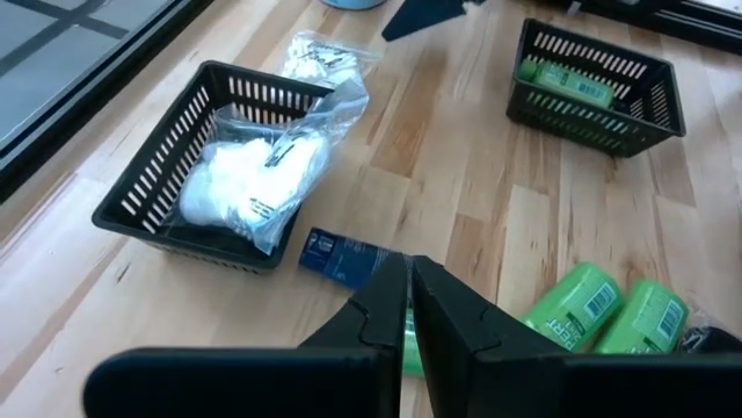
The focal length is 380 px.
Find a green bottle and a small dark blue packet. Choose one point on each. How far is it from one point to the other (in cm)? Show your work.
Green bottle: at (577, 305), depth ≈ 25.7 cm
Small dark blue packet: at (341, 257), depth ≈ 25.7 cm
Offset in the image plane ≈ 16.6 cm
Depth offset = 25.7 - 25.7 = 0.0 cm
Distance = √(offset in the image plane² + depth offset²) = √(16.6² + 0.0²) = 16.6 cm
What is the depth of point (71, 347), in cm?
22.7
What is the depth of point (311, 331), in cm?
25.1
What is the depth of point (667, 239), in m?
0.329
